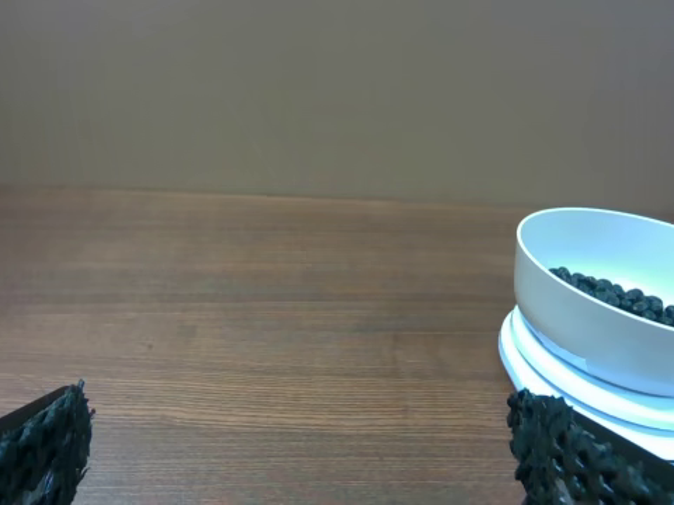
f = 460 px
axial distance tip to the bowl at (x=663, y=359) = 0.13 m
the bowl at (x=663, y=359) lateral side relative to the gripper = right
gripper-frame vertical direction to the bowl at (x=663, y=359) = down
